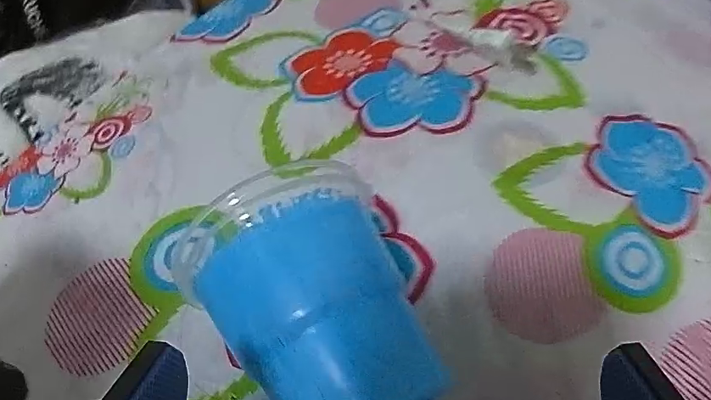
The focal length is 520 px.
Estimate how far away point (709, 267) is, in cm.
21.1
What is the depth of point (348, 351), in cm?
14.1
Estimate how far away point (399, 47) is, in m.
0.317
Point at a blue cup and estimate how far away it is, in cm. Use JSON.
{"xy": [313, 309], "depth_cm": 14.3}
